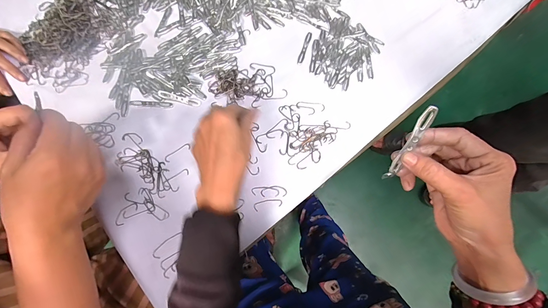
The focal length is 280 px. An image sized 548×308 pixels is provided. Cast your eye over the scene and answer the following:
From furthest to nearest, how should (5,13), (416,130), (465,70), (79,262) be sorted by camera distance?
(465,70) → (5,13) → (79,262) → (416,130)

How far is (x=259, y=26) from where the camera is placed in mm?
507

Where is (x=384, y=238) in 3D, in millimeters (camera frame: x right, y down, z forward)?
(429, 329, 1074)

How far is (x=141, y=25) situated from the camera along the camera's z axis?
1.639 ft

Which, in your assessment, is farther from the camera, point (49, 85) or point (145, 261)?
point (49, 85)

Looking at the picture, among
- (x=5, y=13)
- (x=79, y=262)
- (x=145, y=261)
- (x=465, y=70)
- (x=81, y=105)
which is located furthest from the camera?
(x=465, y=70)

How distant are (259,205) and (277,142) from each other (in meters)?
0.103

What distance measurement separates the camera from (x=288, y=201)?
0.411m

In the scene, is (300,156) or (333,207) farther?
(333,207)

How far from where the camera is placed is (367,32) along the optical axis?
501mm

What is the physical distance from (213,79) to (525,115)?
2.214ft

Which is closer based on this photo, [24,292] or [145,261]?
[24,292]

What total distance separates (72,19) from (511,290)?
70.7cm

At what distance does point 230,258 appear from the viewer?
29.0cm

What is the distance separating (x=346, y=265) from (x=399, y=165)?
1.392ft

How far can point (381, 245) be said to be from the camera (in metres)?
1.087

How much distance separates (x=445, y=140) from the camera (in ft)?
0.783

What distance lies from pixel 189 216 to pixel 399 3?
540 mm

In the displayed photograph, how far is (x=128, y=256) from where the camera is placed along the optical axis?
1.267 feet

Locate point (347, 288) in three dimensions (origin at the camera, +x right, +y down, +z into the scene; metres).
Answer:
(0.144, 0.263, 0.540)

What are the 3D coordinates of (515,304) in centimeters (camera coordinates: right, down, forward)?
(21.2, 13.2, 24.3)

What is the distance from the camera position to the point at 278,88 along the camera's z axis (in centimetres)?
46.9

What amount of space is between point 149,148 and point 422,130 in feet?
1.243
